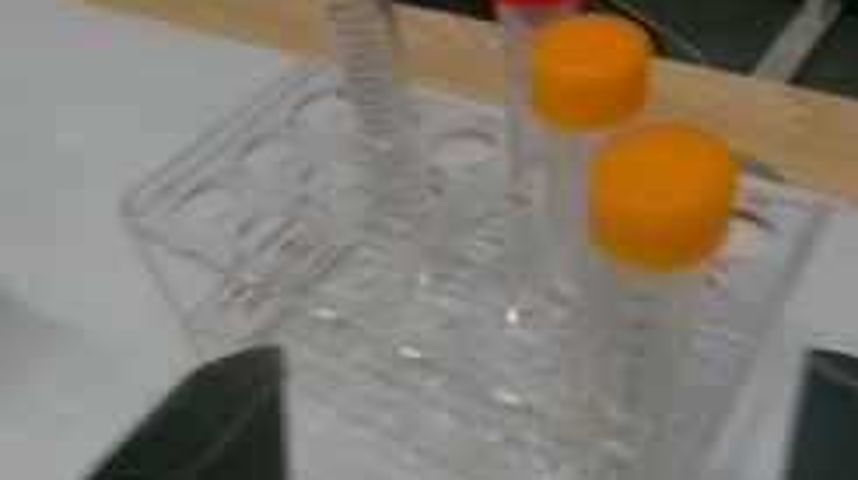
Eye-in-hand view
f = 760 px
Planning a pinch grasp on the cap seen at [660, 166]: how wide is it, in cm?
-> 2.0 centimeters
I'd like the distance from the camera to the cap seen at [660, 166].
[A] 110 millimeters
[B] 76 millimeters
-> [A]
